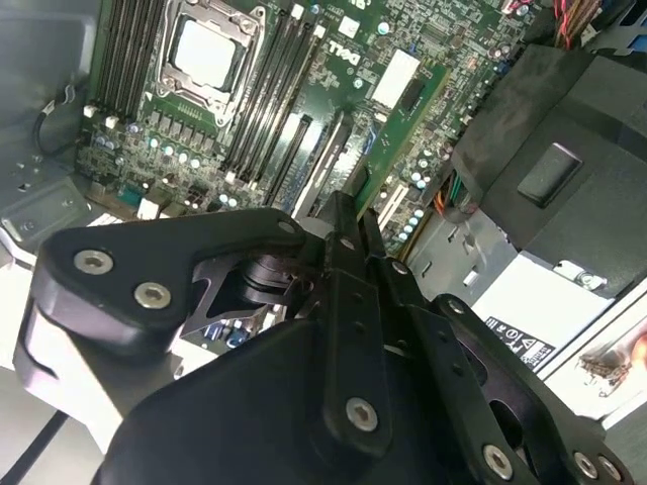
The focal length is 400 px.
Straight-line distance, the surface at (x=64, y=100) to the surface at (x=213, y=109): 12.4 cm.
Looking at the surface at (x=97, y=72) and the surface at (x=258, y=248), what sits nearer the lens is the surface at (x=258, y=248).
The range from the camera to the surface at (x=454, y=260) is 29.5 cm.
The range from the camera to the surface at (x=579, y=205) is 20.5 cm.
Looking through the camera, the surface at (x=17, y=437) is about 167.0 cm away.
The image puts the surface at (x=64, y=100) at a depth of 33.3 cm.
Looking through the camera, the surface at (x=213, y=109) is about 34.3 cm away.
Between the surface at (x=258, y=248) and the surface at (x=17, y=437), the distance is 217.6 cm.
